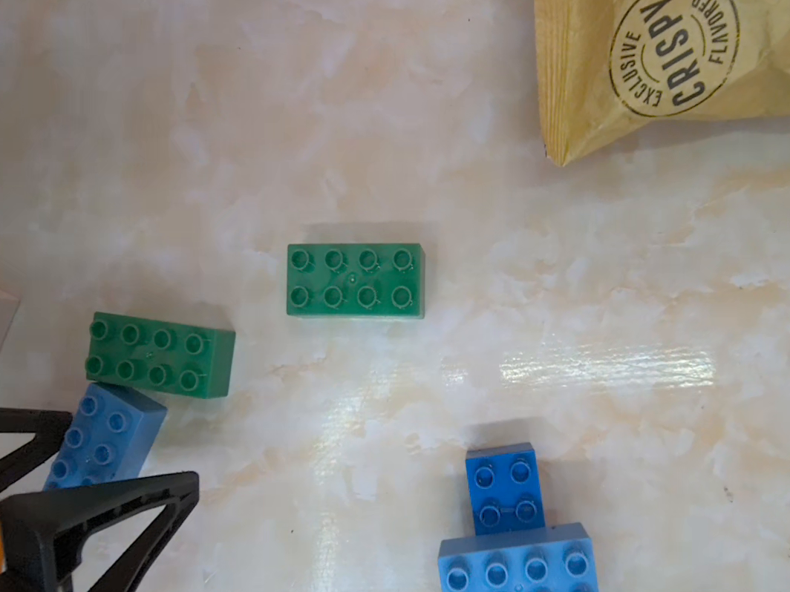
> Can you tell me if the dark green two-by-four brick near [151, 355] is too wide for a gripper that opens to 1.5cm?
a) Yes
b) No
a) Yes
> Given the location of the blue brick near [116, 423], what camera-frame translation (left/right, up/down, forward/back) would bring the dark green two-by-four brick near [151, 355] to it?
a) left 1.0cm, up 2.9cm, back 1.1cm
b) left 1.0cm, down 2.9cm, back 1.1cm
b) left 1.0cm, down 2.9cm, back 1.1cm
